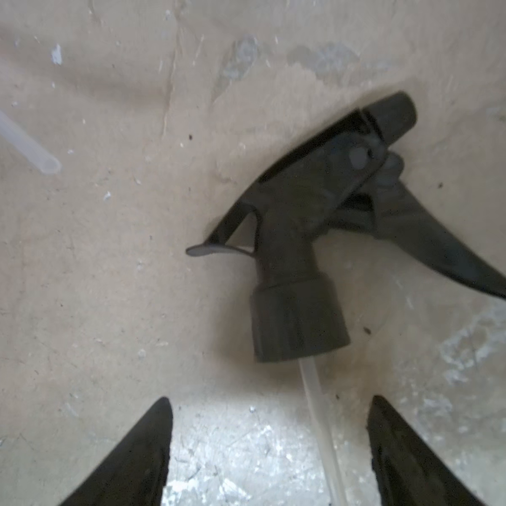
From the camera, how far is the black nozzle near (289,240)? Measure in cm. No need to be exact.
10

In the image seen by the wrist camera, must the arm shift upward or downward to aim at the black nozzle near (289,240)?
up

